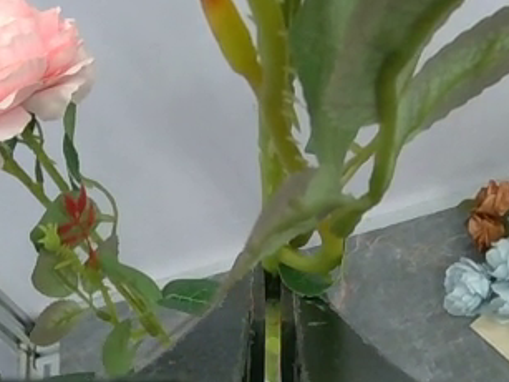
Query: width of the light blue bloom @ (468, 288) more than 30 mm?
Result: yes
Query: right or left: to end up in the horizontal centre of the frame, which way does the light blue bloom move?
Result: left
